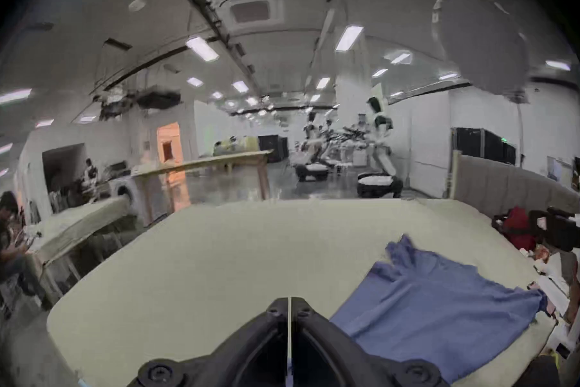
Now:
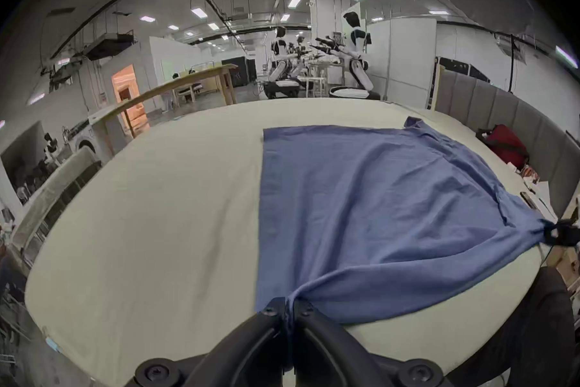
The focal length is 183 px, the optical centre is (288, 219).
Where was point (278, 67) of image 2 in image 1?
[309, 151]
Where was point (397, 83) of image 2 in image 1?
[418, 165]
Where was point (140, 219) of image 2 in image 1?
[189, 328]
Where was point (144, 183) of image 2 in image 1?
[188, 284]
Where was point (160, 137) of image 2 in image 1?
[200, 224]
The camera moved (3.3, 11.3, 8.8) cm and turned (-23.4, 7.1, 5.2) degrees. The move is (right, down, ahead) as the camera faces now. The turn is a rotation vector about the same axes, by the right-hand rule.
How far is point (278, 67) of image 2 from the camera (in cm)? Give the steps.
Match in image 1: (309, 151)
Lens distortion: too large to triangulate
Estimated depth: about 270.4 cm
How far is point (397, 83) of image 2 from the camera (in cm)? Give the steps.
Match in image 1: (418, 165)
Lens distortion: too large to triangulate
Estimated depth: about 214.2 cm
